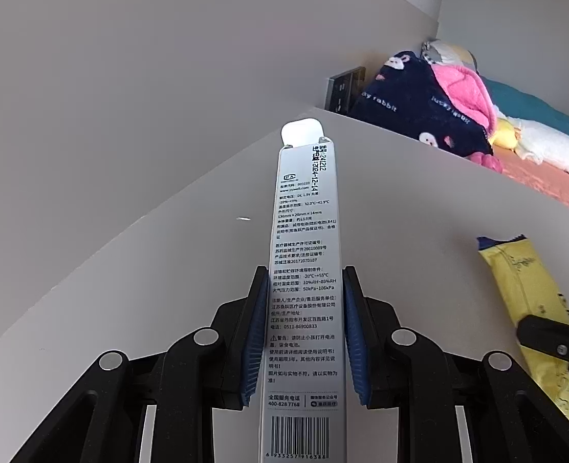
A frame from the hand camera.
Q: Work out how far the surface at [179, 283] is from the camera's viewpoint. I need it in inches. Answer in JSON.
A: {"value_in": 7.5}
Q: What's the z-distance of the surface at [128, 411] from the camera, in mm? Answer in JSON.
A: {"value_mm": 65}
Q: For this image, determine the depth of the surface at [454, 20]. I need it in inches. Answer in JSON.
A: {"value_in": 77.3}
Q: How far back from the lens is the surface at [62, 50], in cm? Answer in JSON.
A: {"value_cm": 11.1}
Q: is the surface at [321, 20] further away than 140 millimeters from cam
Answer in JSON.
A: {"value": true}
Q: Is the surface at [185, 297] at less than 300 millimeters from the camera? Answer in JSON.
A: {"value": true}
